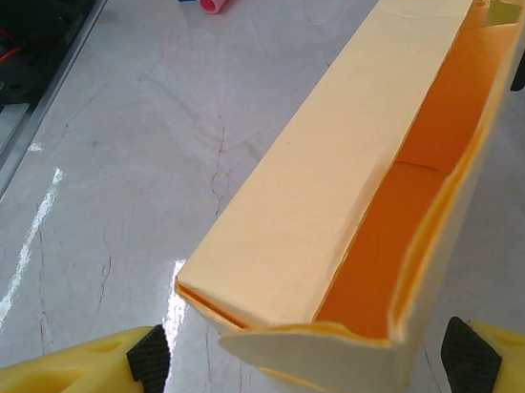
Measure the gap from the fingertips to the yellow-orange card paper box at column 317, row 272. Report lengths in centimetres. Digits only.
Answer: 2.3
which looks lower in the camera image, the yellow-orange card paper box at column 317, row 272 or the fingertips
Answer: the fingertips
